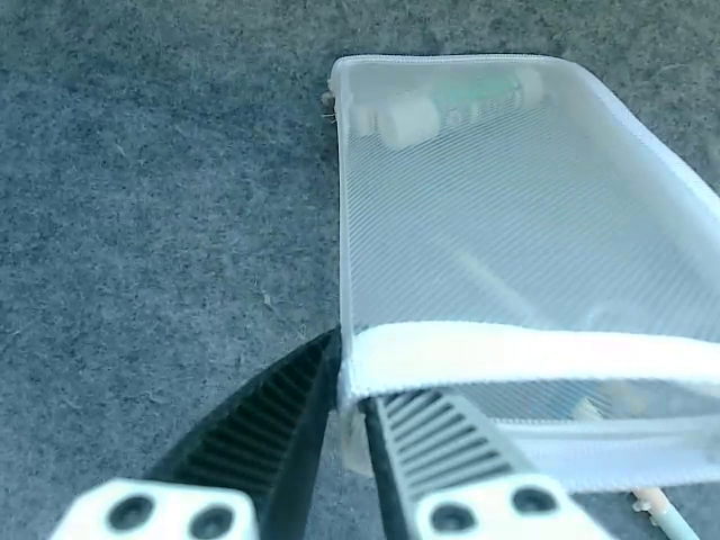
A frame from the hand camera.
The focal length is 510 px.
Comparing how far pixel (421,406) and pixel (626,47) are from the camera, the farther is pixel (626,47).
The distance from the camera to pixel (641,174) comes out to 24.5 cm.
The camera is separated from pixel (167,331) by 27.2 cm.
The picture puts pixel (141,361) at a depth of 27.2 cm.
